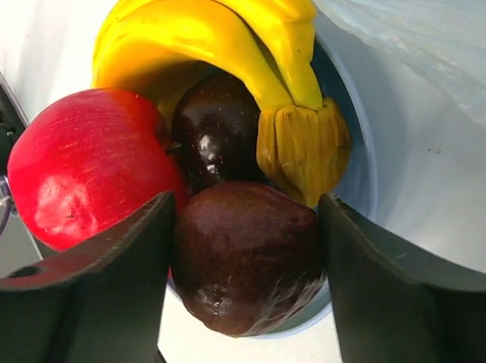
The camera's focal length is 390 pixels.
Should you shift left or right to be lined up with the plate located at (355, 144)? Right, that's it.
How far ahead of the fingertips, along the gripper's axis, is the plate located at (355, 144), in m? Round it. 0.03 meters or so.
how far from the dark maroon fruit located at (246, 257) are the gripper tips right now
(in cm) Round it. Close to 4 centimeters.
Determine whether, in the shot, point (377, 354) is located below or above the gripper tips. In the shot, point (377, 354) is below the gripper tips.
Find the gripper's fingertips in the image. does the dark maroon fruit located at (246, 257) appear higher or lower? The dark maroon fruit located at (246, 257) is lower in the image.
